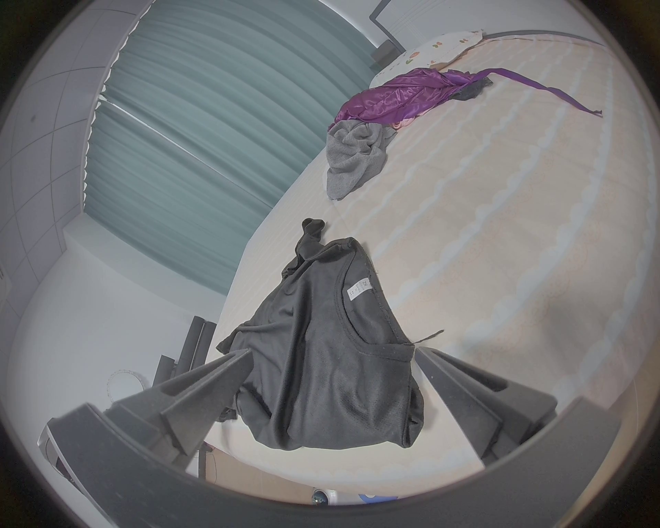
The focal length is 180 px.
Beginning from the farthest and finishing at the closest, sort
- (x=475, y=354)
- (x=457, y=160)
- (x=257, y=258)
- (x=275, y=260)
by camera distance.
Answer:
(x=257, y=258)
(x=275, y=260)
(x=457, y=160)
(x=475, y=354)

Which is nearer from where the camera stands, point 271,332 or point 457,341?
point 457,341

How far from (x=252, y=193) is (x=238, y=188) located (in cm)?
14.0

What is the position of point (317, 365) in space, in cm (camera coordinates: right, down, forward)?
(-1.5, 12.8, 20.7)

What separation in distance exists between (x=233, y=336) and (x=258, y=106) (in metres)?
1.606

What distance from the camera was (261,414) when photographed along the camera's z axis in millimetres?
218

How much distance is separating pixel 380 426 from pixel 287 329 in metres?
0.233

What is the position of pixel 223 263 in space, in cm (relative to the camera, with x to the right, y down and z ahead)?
(-132.7, -1.7, 202.7)

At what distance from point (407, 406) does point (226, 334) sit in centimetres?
74.5

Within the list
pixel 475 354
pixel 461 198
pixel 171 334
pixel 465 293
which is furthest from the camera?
pixel 171 334

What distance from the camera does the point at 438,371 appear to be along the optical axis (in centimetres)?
6.7

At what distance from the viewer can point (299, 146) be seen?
1331 millimetres

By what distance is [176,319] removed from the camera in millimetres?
1865

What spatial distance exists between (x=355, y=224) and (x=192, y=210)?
198.4cm

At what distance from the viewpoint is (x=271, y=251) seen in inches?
26.35

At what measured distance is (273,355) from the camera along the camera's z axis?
0.977ft

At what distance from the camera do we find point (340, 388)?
16.0cm

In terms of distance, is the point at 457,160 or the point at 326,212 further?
the point at 326,212

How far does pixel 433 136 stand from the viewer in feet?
0.833

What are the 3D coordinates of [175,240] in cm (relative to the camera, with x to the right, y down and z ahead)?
(-184.7, -28.9, 171.3)

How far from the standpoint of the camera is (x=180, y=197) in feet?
4.648

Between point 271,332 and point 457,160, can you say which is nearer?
point 457,160

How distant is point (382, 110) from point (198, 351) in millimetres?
2650
